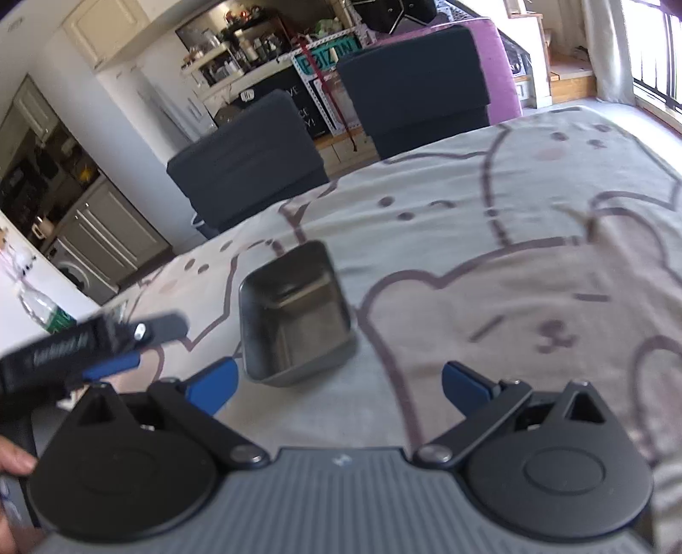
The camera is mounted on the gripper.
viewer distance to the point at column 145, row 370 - 39 cm
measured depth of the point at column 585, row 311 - 21 cm
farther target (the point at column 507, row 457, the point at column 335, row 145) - the point at column 335, row 145
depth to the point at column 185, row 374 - 35 cm
